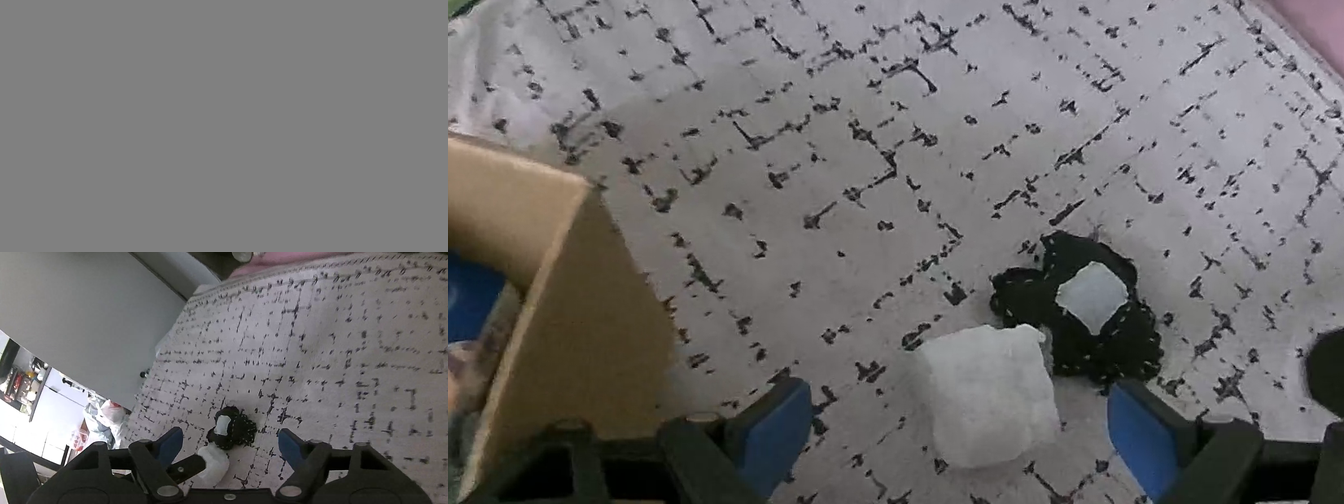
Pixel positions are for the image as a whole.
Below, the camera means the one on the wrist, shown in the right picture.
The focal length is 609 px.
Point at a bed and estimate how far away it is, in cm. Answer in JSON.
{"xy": [887, 68], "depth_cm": 25.4}
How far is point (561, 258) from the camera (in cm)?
9.9
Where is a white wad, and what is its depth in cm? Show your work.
Pixel: (990, 393)
Edges: (971, 327), (999, 466)
Span in pixels = √((999 - 971)² + (466 - 327)²) = 142 px
Physical span ≈ 4.4 cm
Depth = focal length · physical span / span in pixels = 609 · 4.4 / 142 = 18.9 cm
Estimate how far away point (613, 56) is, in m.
0.220
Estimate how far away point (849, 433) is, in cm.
18.3
